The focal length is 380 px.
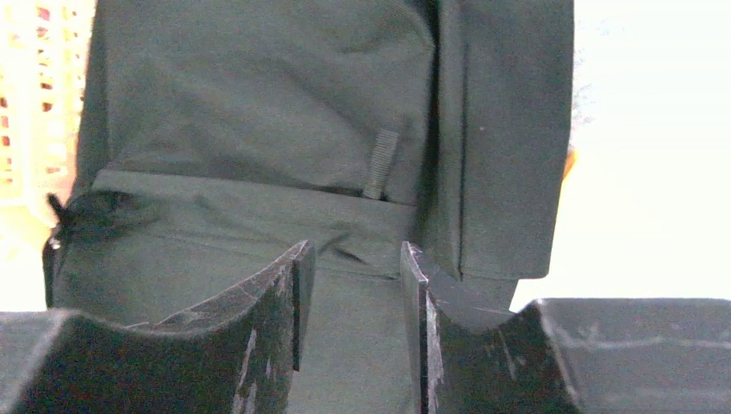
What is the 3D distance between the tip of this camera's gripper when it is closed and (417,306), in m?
0.058

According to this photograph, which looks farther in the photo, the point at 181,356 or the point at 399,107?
the point at 399,107

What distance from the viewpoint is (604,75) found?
0.225m

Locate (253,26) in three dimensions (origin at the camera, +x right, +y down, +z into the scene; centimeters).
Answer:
(-7.0, -10.5, 21.9)

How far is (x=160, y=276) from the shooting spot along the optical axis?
276 millimetres

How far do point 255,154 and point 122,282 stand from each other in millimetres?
152

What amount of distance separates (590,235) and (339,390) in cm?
18.7

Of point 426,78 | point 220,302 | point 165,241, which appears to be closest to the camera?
point 220,302

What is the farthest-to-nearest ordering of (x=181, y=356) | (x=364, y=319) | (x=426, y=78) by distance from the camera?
(x=364, y=319)
(x=426, y=78)
(x=181, y=356)

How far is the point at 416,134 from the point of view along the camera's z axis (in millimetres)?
201

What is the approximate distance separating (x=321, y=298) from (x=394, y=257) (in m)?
0.065

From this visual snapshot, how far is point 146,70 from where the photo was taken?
250 millimetres

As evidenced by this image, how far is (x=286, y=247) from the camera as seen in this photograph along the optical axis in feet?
0.781

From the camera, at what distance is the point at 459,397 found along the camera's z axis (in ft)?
0.199

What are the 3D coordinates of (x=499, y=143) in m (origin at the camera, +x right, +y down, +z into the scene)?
(0.067, -0.032, 0.196)

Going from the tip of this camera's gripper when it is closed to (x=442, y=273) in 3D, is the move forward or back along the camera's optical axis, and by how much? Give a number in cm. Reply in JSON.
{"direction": "back", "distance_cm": 4.5}

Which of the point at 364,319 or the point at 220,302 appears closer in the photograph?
the point at 220,302

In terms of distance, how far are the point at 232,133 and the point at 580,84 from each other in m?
0.220

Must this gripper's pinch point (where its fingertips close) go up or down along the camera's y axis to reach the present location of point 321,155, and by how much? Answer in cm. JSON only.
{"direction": "up", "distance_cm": 4.7}

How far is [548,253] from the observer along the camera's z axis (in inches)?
7.96

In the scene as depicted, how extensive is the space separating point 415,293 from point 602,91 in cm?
20.3

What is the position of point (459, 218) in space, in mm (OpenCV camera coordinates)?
(48, 7, 204)

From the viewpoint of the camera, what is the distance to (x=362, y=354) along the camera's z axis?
0.238 meters

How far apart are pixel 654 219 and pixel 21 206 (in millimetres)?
484

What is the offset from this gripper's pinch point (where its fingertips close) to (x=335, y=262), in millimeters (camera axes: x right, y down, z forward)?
(-16, 15, 72)

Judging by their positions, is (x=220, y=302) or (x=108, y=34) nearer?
(x=220, y=302)

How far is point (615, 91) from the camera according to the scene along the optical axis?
8.80 inches
